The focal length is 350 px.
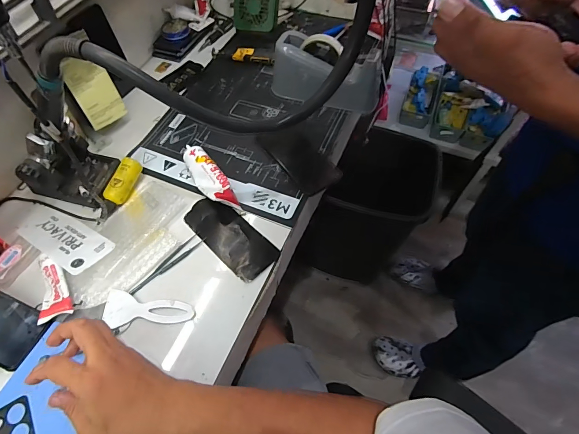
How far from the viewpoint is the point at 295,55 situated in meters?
0.661

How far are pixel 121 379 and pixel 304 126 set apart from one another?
1.698ft

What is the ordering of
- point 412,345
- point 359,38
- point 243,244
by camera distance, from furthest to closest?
point 412,345, point 243,244, point 359,38

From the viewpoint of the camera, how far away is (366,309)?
1262 millimetres

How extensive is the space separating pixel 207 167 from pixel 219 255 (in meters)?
0.151

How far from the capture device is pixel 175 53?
30.44 inches

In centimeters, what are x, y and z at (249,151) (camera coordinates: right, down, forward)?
(-7.4, -12.0, 63.2)

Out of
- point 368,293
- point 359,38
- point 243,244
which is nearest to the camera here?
point 359,38

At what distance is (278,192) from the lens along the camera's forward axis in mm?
581

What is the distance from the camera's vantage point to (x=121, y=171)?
0.553 metres

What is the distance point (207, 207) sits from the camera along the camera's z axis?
558mm

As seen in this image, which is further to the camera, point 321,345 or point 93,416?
point 321,345

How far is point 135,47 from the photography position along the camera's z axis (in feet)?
2.384

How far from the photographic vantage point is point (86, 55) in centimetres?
33.4

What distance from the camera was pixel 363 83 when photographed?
2.125 feet

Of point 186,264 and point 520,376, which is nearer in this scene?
point 186,264

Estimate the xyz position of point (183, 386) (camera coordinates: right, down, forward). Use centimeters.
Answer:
(-10.9, 17.4, 34.7)

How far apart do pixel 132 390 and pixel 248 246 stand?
10.26 inches

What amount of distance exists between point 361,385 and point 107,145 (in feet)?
3.347

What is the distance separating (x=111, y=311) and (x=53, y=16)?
40.4 cm

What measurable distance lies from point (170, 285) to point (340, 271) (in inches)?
25.83

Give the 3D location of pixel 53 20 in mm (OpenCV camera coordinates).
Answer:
(-314, -263, 433)

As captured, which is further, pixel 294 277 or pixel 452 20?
pixel 294 277
